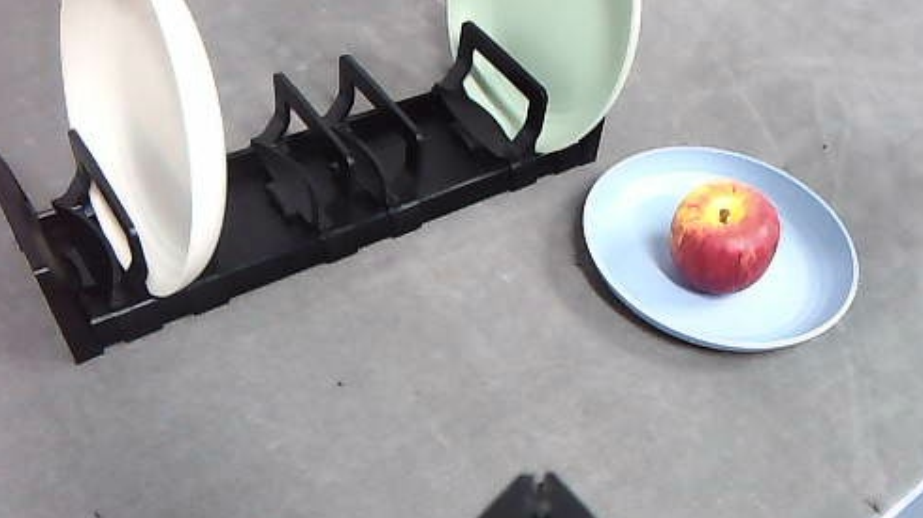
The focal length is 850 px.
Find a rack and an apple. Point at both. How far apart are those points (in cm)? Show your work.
Rack: pixel (298, 196), depth ≈ 59.1 cm
Apple: pixel (728, 236), depth ≈ 57.0 cm
Offset in the image plane ≈ 29.3 cm
Depth offset = 59.1 - 57.0 = 2.1 cm
Total distance = sqrt(offset in the image plane^2 + depth offset^2) = sqrt(29.3^2 + 2.1^2) = 29.4 cm
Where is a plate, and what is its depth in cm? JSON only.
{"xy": [805, 279], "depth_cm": 62.0}
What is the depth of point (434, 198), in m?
0.606
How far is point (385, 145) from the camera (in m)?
0.656
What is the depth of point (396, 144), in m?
0.658
